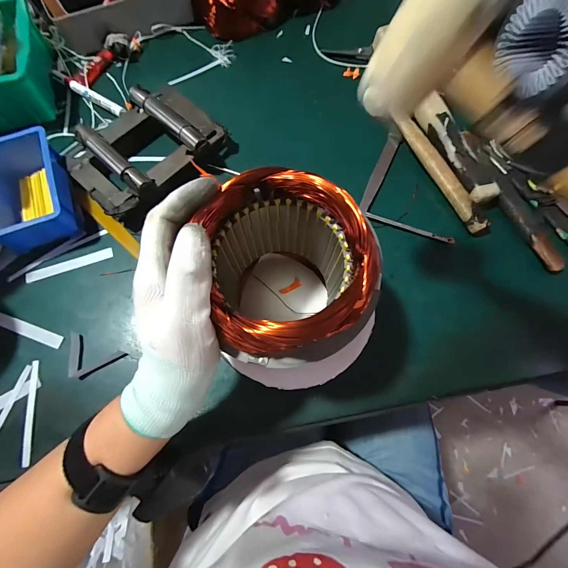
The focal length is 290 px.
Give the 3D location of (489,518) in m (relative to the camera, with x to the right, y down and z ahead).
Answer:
(0.681, 0.775, 0.966)

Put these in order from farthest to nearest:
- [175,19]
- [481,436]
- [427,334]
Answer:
1. [481,436]
2. [175,19]
3. [427,334]

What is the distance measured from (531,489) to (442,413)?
1.220 feet

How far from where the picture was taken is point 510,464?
1.032 meters

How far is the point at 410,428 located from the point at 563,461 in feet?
3.323

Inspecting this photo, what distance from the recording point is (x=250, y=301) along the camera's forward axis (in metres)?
0.364

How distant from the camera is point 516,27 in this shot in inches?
17.08

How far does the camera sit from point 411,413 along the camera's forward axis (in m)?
0.526

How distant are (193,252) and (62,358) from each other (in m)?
0.299

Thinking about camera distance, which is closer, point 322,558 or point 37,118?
point 322,558

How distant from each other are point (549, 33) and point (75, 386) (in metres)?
0.761

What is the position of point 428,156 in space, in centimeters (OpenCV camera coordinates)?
(20.6, -18.1, 41.6)

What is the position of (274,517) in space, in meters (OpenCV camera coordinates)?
(-0.009, 0.212, 0.266)

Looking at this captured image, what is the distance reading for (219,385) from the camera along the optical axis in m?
0.345

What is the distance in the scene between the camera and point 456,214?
0.404 meters

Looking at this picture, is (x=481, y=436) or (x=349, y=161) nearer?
(x=349, y=161)

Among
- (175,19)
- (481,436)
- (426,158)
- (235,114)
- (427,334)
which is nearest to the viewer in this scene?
(427,334)

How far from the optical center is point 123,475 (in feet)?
0.695

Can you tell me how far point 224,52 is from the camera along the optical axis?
50.4cm

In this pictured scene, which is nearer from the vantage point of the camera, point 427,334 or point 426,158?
point 427,334

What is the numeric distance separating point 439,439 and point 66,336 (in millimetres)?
1165

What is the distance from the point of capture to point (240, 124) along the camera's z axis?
0.459 meters

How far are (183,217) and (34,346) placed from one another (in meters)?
0.305
